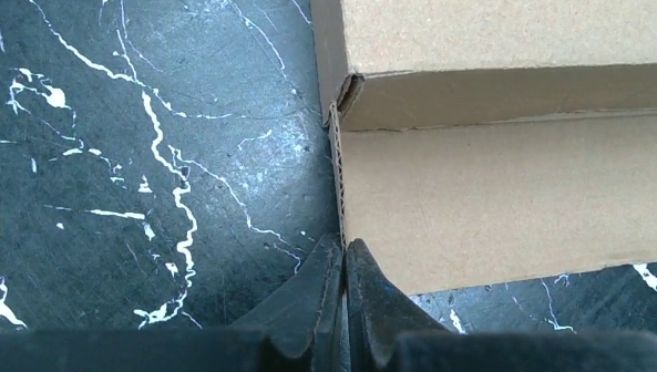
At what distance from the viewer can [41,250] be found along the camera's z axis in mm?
160

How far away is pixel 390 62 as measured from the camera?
0.416 feet

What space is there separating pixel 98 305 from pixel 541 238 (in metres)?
0.161

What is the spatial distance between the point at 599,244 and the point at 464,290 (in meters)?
0.059

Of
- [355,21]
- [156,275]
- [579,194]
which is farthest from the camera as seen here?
[579,194]

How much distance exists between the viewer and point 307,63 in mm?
176

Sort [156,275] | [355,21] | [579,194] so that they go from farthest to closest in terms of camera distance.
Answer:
[579,194] > [156,275] > [355,21]

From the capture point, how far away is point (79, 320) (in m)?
0.160

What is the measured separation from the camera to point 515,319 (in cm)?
17.6

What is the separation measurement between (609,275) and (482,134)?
75 mm

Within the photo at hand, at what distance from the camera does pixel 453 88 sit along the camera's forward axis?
0.467 ft

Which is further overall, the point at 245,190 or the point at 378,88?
the point at 245,190

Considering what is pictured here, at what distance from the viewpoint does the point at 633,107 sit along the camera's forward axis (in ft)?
0.611

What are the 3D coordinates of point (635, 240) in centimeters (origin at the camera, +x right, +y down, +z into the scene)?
(12.3, 2.2, 18.4)

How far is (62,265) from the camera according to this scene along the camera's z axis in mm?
161

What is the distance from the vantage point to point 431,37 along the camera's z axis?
0.422 ft

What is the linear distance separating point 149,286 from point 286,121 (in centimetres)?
7.3

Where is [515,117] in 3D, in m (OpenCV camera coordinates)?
(0.073, -0.026, 0.182)

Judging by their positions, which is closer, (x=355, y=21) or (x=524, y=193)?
(x=355, y=21)

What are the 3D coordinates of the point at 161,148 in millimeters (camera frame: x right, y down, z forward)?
(-57, -13, 168)

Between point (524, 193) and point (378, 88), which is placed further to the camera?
point (524, 193)

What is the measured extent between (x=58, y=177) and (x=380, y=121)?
0.361 ft

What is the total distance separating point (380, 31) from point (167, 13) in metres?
0.086
